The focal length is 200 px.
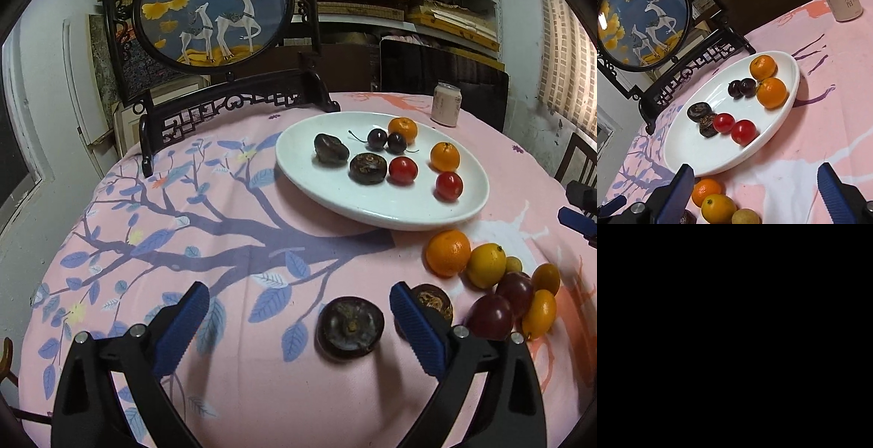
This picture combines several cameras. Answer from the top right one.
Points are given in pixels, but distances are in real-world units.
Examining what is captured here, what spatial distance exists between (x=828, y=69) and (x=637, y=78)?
61.84 inches

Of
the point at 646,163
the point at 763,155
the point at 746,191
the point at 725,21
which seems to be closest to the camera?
the point at 746,191

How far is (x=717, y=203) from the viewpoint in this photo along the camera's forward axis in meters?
0.18

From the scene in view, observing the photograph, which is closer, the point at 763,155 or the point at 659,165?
the point at 763,155

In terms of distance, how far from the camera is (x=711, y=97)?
40.9 cm

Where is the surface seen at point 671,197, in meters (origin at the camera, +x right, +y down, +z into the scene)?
(-0.031, 0.039, 0.086)

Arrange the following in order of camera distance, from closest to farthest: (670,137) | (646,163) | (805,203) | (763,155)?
(805,203)
(763,155)
(670,137)
(646,163)

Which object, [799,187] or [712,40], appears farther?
[712,40]

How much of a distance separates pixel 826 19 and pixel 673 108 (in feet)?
1.51

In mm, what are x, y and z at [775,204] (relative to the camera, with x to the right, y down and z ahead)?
(37, 88, 177)

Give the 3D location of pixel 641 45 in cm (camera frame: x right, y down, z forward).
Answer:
(-27.2, -18.8, 51.7)

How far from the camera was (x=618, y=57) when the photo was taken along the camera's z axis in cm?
51.8

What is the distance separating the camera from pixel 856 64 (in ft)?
0.75

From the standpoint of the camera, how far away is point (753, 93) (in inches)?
12.83

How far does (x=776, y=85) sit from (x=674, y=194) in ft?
0.65

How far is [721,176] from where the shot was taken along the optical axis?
0.826 ft

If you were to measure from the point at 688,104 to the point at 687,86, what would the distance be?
0.25 m

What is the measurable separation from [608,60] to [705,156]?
0.46 metres

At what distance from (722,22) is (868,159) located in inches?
19.63

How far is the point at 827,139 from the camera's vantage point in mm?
189

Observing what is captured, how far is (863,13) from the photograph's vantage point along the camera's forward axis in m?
0.31

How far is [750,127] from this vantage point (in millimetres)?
241

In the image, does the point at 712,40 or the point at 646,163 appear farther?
the point at 712,40
